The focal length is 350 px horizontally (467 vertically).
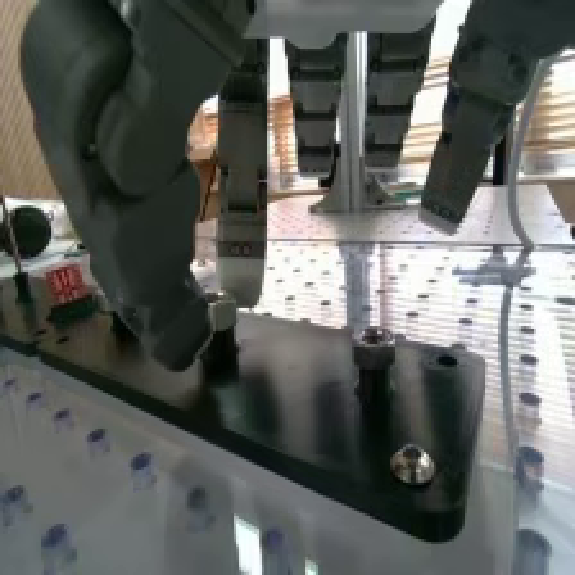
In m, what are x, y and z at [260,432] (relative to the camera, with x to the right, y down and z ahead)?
(-0.009, 0.032, 0.103)

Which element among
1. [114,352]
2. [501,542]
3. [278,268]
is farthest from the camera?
[278,268]

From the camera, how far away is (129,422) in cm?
12.5

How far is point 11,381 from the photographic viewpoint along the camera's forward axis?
16.1 cm

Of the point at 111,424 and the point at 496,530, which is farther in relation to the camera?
the point at 111,424

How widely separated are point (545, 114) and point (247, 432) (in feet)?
7.157

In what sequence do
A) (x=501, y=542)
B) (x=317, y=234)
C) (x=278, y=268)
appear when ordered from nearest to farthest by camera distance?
(x=501, y=542) < (x=278, y=268) < (x=317, y=234)

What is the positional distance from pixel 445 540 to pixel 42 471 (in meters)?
0.115

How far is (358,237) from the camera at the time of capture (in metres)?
0.357

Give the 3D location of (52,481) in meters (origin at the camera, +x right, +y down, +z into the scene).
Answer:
(-0.071, 0.044, 0.104)

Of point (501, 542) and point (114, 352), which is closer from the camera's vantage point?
point (501, 542)

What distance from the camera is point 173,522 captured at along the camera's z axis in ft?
0.289

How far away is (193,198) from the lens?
82mm

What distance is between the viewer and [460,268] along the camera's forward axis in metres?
0.235

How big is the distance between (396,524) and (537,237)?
27.7 cm

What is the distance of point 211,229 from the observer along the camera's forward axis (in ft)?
1.658

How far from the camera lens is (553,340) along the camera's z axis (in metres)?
0.141

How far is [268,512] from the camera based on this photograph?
88 millimetres

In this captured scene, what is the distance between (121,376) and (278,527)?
3.41 inches

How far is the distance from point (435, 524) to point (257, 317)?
0.097m

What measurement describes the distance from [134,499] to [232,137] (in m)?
0.098

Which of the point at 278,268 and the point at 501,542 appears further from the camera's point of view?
the point at 278,268

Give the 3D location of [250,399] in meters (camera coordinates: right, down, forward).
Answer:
(-0.014, 0.028, 0.118)
